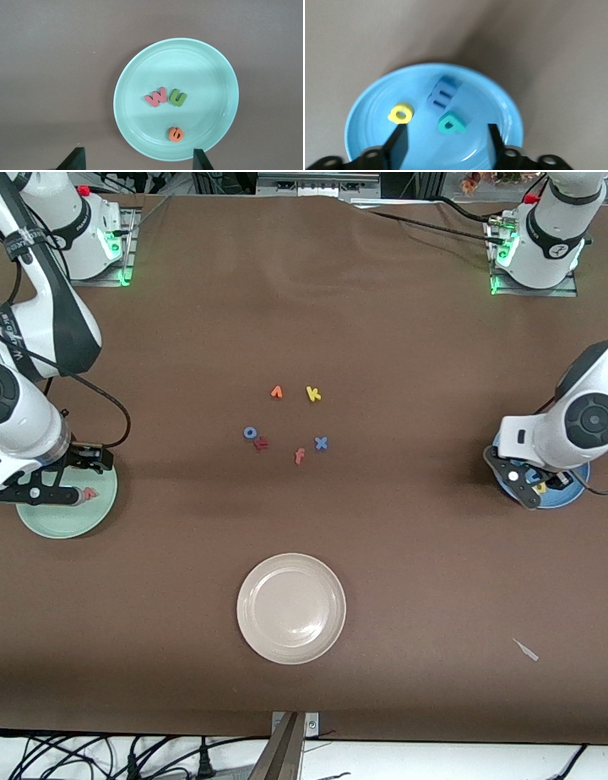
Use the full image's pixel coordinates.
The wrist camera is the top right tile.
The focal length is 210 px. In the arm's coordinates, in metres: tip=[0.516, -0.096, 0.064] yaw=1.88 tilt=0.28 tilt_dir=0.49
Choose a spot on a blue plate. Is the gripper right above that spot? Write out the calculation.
Blue plate: pixel (369, 100)
Going straight down, the gripper lands at: (447, 93)
Offset right in the picture ≈ -0.083 m
Offset up in the picture ≈ -0.005 m
Picture right, in the arm's axes = (cos(yaw), sin(yaw)) = (cos(1.88), sin(1.88)) = (-0.304, 0.953)
Picture up, in the arm's axes = (-sin(yaw), cos(yaw)) = (-0.953, -0.304)
Move = offset right · picture right + offset up · picture up = -0.083 · (-0.304, 0.953) + (-0.005) · (-0.953, -0.304) = (0.030, -0.078) m
Target = tip + move = (0.516, -0.096) + (0.030, -0.078) = (0.546, -0.174) m
Distance to move = √(0.030² + (-0.078)²) = 0.084 m
Lined up (within 0.02 m)? 0.084 ≥ 0.02, so no
